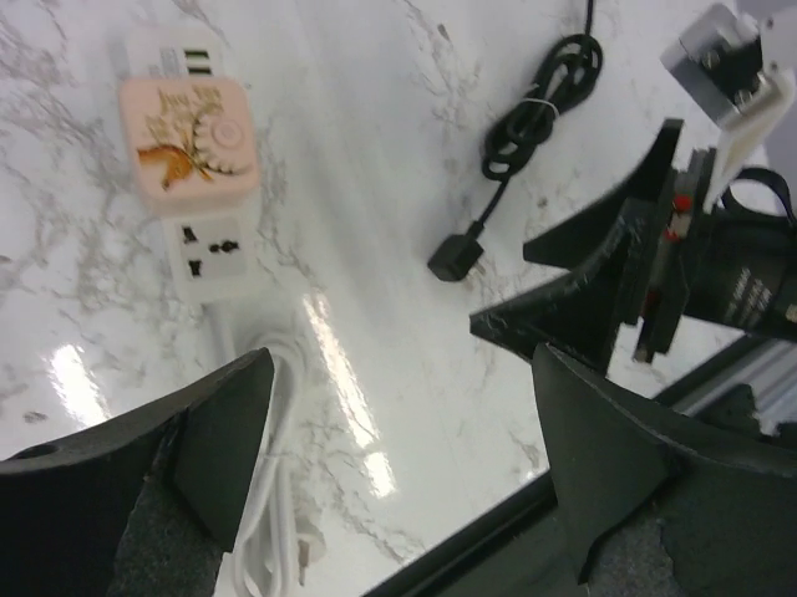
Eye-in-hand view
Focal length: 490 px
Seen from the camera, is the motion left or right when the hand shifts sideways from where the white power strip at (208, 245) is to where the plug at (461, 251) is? right
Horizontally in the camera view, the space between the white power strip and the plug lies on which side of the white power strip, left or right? right
